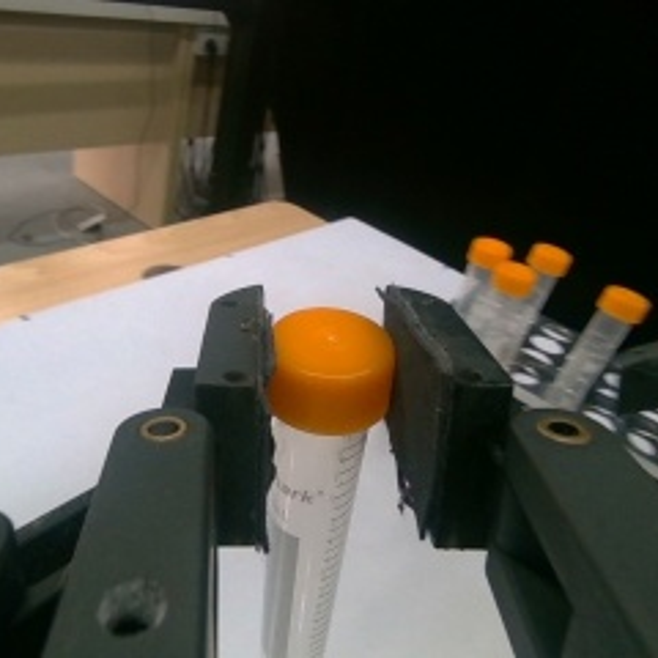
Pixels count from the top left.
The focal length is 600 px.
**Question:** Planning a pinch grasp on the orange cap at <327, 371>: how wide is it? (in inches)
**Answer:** Approximately 0.7 inches

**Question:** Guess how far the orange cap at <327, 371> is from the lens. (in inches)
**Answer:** Approximately 3.2 inches

